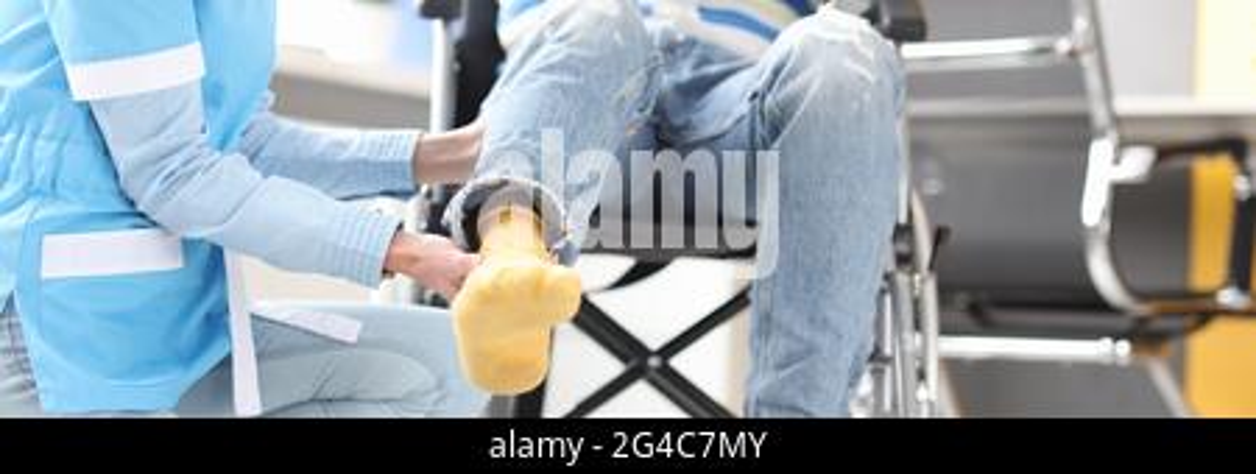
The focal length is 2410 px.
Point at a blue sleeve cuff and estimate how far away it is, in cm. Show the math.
Pixel: (358, 243)
Edges: (350, 280), (367, 210)
Size in the image = sqrt((367 - 350)^2 + (280 - 210)^2) = 72 px
True size ≈ 9.0 cm
Depth = focal length * true size / size in the image = 2410 * 9.0 / 72 = 301.2 cm
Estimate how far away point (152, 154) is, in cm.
304.5
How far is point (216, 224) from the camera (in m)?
3.066
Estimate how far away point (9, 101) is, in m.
3.086
